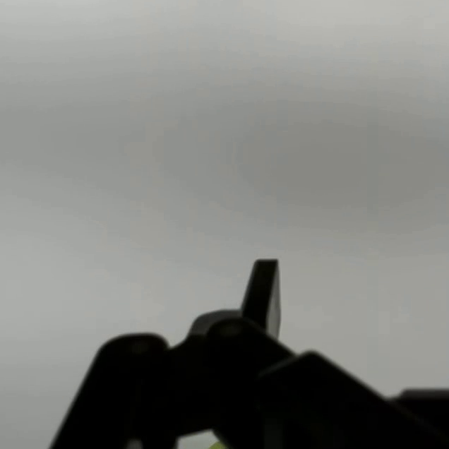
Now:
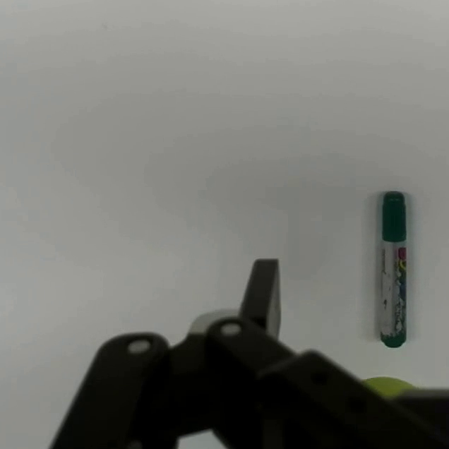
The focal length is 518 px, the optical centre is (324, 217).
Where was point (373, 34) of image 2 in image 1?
[243, 230]
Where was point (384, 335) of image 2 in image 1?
hidden
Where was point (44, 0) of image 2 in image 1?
[47, 185]
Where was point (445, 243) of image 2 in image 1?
hidden
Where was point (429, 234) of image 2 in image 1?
hidden
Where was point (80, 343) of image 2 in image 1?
[46, 384]
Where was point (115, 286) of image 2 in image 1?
[71, 353]
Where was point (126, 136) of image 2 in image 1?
[87, 267]
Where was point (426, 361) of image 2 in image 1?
hidden
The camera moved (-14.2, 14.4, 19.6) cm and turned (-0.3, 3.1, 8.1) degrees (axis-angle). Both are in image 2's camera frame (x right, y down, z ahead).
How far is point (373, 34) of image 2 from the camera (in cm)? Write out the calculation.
Same point in image 1: (243, 230)
Lens distortion: small
Without the rotation = (243, 230) rotated by (0.3, -3.1, -8.1) degrees = (217, 241)
Shift in y = 241 - 34 = 207 px
Pixels from centre = 241 - 217 = 24 px
Depth = (focal length * move down - pixels from centre * move ahead) / shift = (518 * 14.4 - 24 * 19.6) / 207 = (7459.2 - 470.4) / 207 = 6988.8 / 207 = 33.8 cm
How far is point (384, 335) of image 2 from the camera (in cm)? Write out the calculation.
Same point in image 1: hidden, so can't triangulate
Depth: about 39.0 cm
